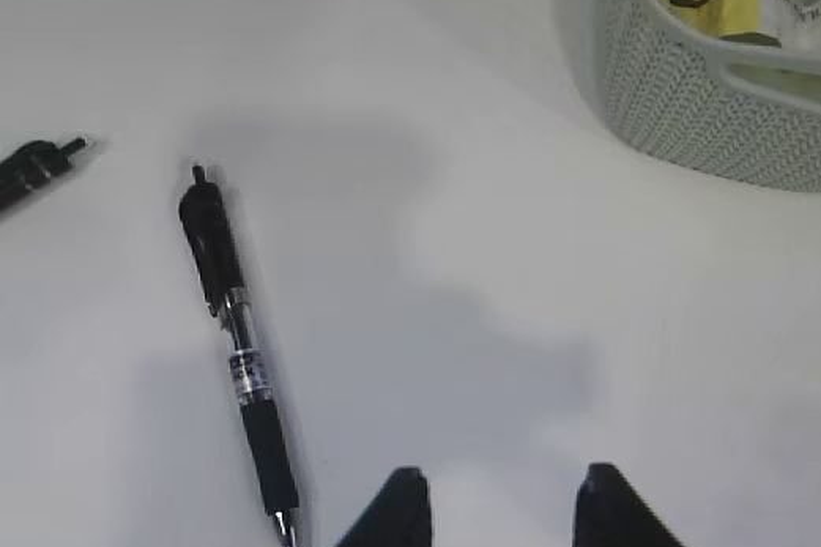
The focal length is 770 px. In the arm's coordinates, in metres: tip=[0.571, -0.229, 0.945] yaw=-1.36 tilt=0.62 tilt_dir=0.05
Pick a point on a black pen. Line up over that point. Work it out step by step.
Black pen: at (200, 210)
Spot straight below the gripper: (441, 481)
Offset right in the image: about -0.087 m
Offset up in the image: about 0.098 m
Image right, in the arm's axes = (cos(yaw), sin(yaw)) = (cos(-1.36), sin(-1.36)) = (0.209, -0.978)
Image up, in the arm's axes = (-sin(yaw), cos(yaw)) = (0.978, 0.209)
Move = offset right * image right + offset up * image up = -0.087 * (0.209, -0.978) + 0.098 * (0.978, 0.209) = (0.078, 0.106) m
Goal = tip + move = (0.571, -0.229) + (0.078, 0.106) = (0.649, -0.123) m
Distance to move = sqrt(0.078^2 + 0.106^2) = 0.132 m
Lined up before moving (within 0.02 m)? 0.132 >= 0.02, so no
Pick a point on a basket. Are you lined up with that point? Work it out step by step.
Basket: at (681, 100)
Spot straight below the gripper: (441, 481)
Offset right in the image: about 0.079 m
Offset up in the image: about 0.127 m
Image right, in the arm's axes = (cos(yaw), sin(yaw)) = (cos(-1.36), sin(-1.36)) = (0.209, -0.978)
Image up, in the arm's axes = (-sin(yaw), cos(yaw)) = (0.978, 0.209)
Move = offset right * image right + offset up * image up = 0.079 * (0.209, -0.978) + 0.127 * (0.978, 0.209) = (0.141, -0.051) m
Goal = tip + move = (0.571, -0.229) + (0.141, -0.051) = (0.712, -0.280) m
Distance to move = sqrt(0.141^2 + (-0.051)^2) = 0.150 m
Lined up (within 0.02 m)? 0.150 >= 0.02, so no
